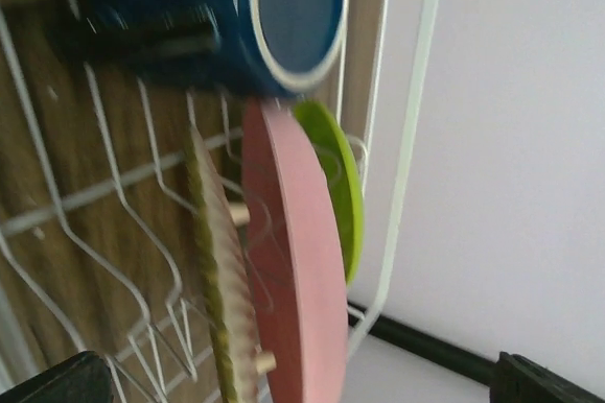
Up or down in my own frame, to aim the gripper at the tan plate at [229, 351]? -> down
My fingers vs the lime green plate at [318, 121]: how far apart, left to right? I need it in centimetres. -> 1.2 cm to the right
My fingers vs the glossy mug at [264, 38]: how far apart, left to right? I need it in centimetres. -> 1.4 cm to the left
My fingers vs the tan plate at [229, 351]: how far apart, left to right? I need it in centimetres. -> 2.6 cm to the left
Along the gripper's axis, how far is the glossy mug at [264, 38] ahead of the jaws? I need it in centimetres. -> ~9.8 cm
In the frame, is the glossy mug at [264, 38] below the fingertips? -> no
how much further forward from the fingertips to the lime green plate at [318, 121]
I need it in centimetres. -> ~21.5 cm
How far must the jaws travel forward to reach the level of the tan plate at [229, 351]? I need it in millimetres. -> ~44 mm
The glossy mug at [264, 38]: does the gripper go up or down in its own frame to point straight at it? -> up
